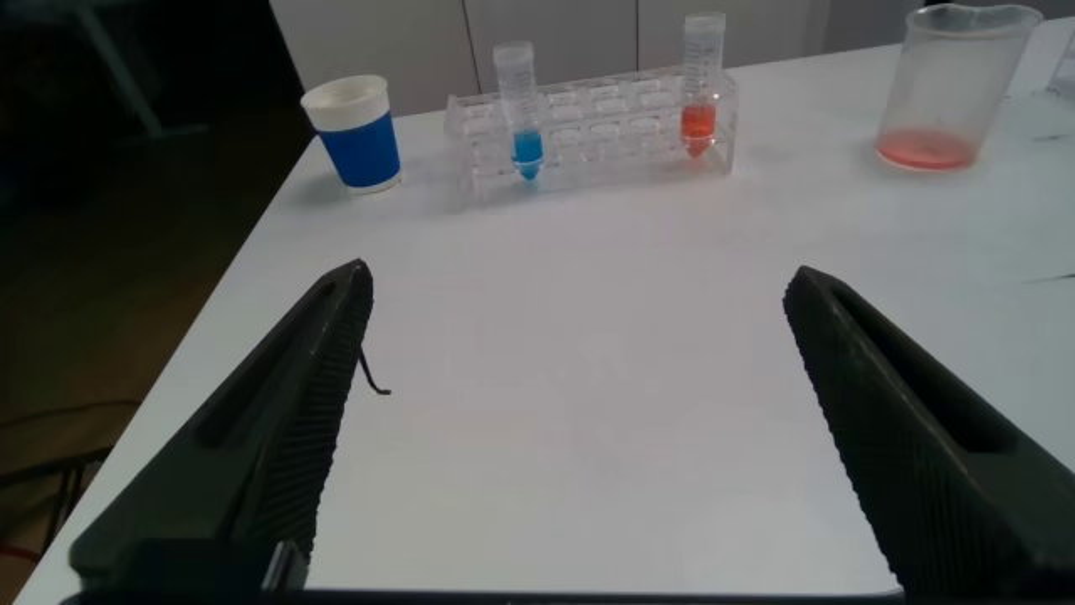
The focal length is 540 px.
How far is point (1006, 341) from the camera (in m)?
0.296
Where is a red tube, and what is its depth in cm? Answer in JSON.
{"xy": [702, 84], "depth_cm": 43.1}
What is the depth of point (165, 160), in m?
2.729
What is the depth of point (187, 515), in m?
0.062
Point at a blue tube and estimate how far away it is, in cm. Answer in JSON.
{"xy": [524, 115], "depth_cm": 45.4}
